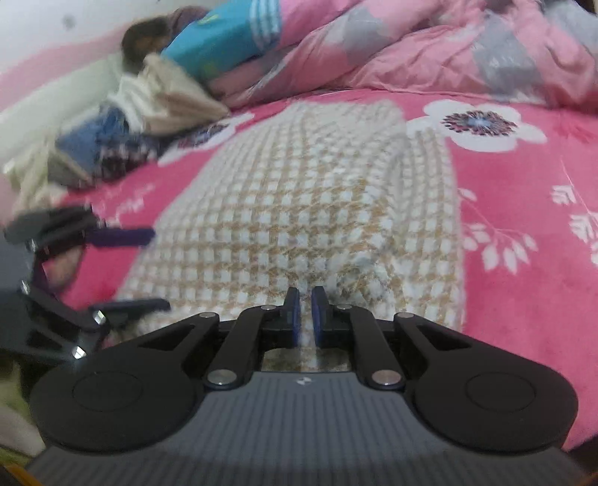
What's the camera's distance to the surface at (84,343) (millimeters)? 111 mm, roughly.
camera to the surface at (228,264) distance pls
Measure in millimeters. Estimated at 156 mm.
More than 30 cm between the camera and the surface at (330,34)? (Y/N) Y
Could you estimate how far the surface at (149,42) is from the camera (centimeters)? Roughly 84.7 cm from the viewpoint.
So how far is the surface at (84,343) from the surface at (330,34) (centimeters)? Roughly 78.0 cm.
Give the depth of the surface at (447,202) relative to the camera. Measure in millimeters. It's roughly 158 mm from the lens.
